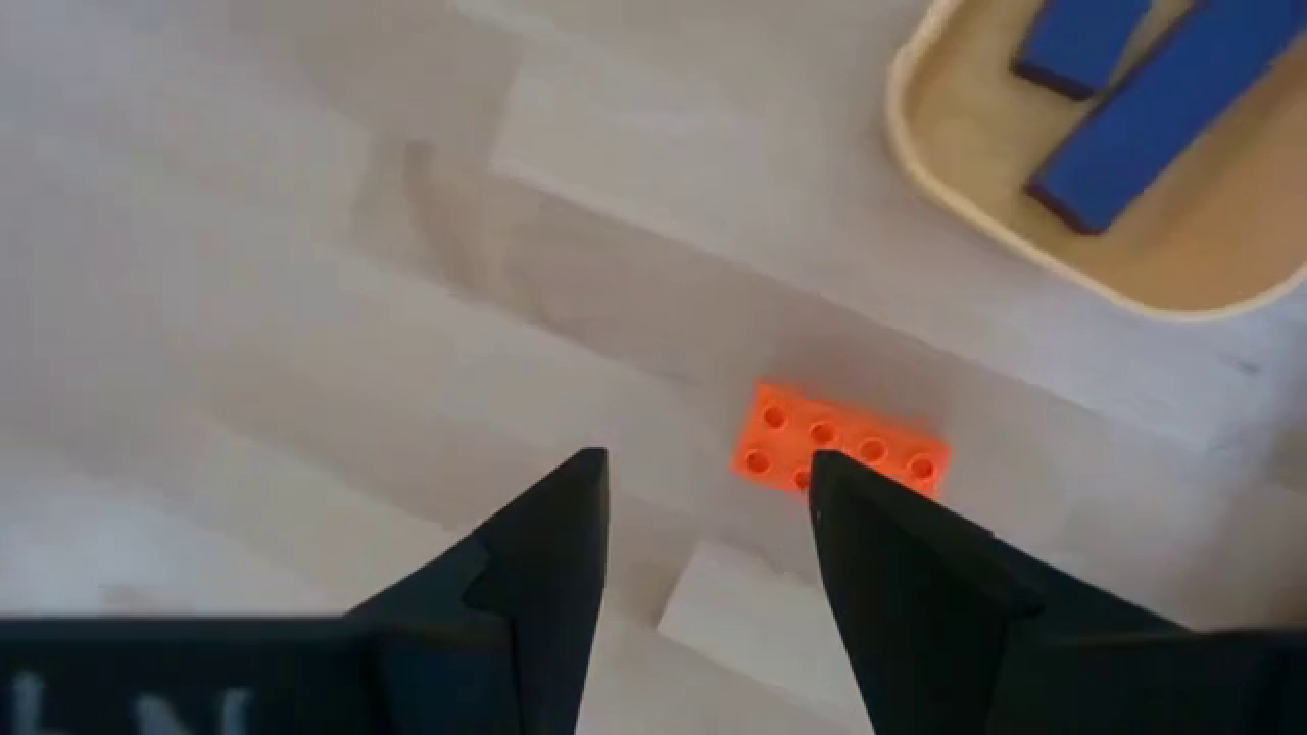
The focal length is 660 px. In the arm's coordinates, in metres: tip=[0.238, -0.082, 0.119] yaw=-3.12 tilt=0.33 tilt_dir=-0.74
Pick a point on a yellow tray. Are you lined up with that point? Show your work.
Yellow tray: pixel (1056, 231)
Spot straight below the gripper: (768, 366)
Gap right in the image ≈ 0.090 m
Gap up in the image ≈ 0.046 m
Image right, in the arm's axes = (cos(yaw), sin(yaw)) = (cos(-3.12), sin(-3.12)) = (-1.000, -0.022)
Image up, in the arm's axes = (-sin(yaw), cos(yaw)) = (0.022, -1.000)
Move = gap right × image right + gap up × image up = 0.090 × (-1.000, -0.022) + 0.046 × (0.022, -1.000) = (-0.089, -0.048) m
Goal = tip + move = (0.238, -0.082) + (-0.089, -0.048) = (0.149, -0.130) m
Distance to move = √((-0.089)² + (-0.048)²) = 0.101 m
Lined up (within 0.02 m)? 0.101 ≥ 0.02, so no
